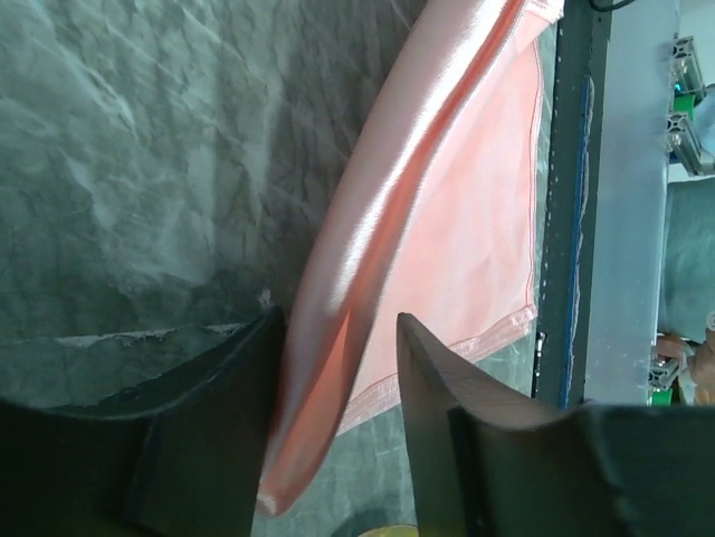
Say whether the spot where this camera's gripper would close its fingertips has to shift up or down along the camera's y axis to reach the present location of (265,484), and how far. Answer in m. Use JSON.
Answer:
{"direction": "down", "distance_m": 0.051}

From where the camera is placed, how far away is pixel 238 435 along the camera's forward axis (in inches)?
3.69

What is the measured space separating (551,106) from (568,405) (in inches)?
10.08

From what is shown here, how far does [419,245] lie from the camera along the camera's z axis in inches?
8.34

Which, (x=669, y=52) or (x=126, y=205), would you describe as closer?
(x=126, y=205)

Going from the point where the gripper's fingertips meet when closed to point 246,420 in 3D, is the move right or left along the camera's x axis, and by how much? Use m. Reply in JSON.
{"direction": "left", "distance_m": 0.019}

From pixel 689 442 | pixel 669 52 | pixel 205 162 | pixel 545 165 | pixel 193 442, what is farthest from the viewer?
pixel 669 52

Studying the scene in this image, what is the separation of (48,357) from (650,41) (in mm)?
731

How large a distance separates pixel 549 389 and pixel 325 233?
30.5 centimetres

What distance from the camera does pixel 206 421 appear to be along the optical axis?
0.244 ft

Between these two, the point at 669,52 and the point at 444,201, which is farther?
the point at 669,52

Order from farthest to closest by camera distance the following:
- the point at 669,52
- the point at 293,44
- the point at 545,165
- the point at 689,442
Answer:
the point at 669,52 > the point at 545,165 > the point at 293,44 > the point at 689,442

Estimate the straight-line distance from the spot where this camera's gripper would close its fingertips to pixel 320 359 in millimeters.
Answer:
18

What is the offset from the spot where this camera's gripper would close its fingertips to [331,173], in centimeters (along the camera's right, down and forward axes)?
(-0.4, -5.5, 1.9)

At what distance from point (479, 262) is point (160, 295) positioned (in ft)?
0.61

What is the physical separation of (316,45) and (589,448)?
16.2cm

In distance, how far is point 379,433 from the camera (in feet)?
0.66

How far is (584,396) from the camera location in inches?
17.09

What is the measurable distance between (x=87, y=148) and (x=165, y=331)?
5.3cm

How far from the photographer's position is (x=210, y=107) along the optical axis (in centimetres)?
13.1

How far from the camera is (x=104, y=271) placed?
113 mm

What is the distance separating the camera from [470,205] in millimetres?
247

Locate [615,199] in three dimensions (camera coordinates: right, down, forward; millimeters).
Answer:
(283, -78, 474)

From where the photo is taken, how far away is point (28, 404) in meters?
0.10

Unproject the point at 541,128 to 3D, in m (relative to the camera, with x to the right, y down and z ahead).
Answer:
(0.135, -0.104, 0.317)

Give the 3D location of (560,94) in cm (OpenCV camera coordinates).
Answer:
(16.1, -13.9, 34.1)

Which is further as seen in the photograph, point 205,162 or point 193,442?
point 205,162
